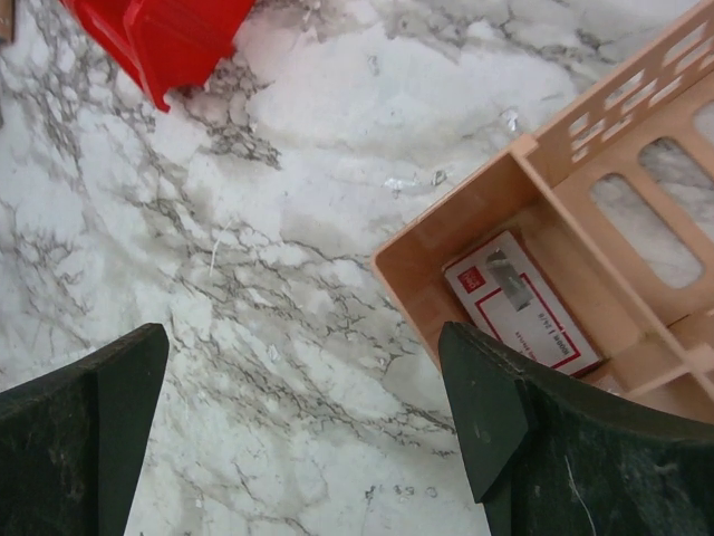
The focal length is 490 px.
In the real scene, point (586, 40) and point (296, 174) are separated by 16.8 cm, point to point.
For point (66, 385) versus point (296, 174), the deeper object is point (296, 174).
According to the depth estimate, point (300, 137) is 29.9 cm from the camera.
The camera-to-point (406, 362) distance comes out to 26.5 cm.
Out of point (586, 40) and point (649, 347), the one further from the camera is point (586, 40).
